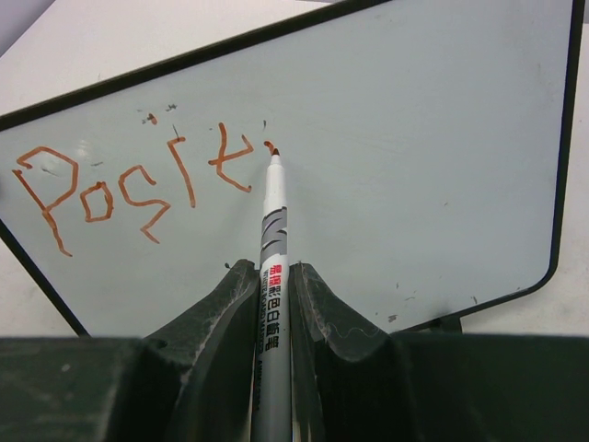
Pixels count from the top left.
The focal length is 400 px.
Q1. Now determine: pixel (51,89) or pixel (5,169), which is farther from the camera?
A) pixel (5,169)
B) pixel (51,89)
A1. B

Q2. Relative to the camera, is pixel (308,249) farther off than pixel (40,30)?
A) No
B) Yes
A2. A

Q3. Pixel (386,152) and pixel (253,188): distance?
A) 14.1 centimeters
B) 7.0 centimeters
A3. B

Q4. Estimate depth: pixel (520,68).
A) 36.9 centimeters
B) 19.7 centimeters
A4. B

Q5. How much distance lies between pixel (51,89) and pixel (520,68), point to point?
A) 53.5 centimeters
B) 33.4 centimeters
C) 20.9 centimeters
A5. A

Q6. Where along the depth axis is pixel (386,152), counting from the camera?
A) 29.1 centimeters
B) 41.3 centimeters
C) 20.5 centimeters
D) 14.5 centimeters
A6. C

